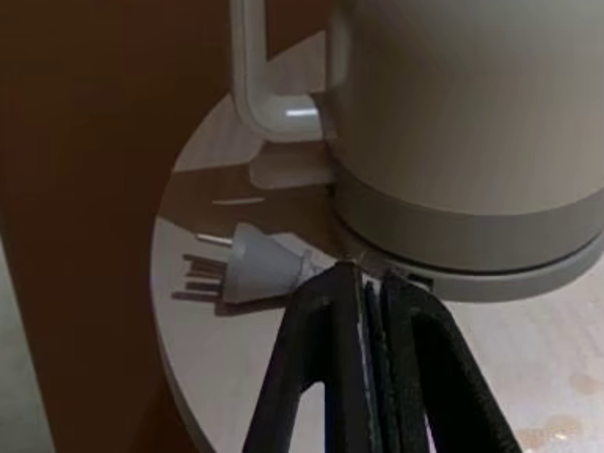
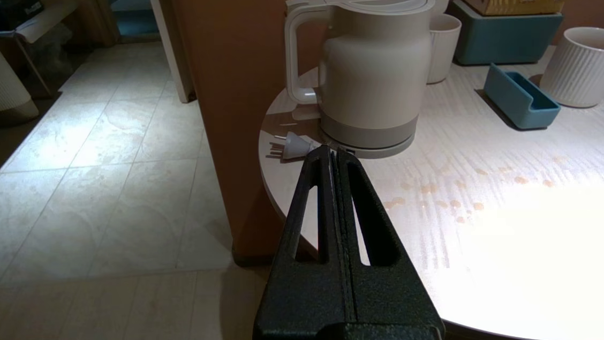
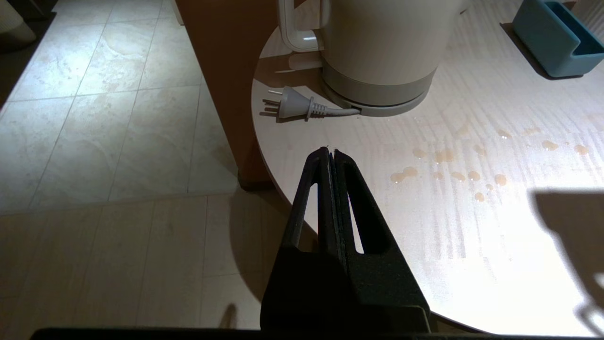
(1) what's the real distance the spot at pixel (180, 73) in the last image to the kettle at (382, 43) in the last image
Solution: It's about 142.3cm.
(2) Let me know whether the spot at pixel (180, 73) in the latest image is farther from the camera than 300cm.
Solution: no
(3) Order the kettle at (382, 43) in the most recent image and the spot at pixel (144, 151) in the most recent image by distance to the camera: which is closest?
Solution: The kettle at (382, 43) in the most recent image is closer.
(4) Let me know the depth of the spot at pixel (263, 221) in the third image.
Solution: The depth is 110.7cm.
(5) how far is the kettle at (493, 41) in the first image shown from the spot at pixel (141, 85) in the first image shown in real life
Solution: Somewhere around 42.8cm.
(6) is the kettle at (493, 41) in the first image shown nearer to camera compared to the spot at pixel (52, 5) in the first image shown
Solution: yes
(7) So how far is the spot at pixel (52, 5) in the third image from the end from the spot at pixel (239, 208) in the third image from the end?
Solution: Straight line: 29.7cm.
